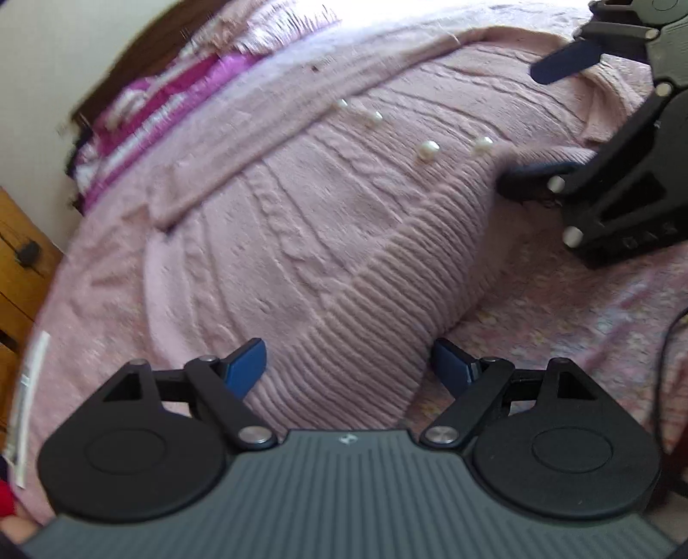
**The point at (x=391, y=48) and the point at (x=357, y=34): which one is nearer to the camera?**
The point at (x=391, y=48), it seems.

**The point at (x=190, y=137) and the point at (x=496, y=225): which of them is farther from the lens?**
It would be the point at (x=190, y=137).

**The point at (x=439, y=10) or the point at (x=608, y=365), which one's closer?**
Going with the point at (x=608, y=365).

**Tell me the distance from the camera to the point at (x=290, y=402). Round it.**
5in from the camera.

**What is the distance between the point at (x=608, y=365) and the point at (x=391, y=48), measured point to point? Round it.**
approx 17in

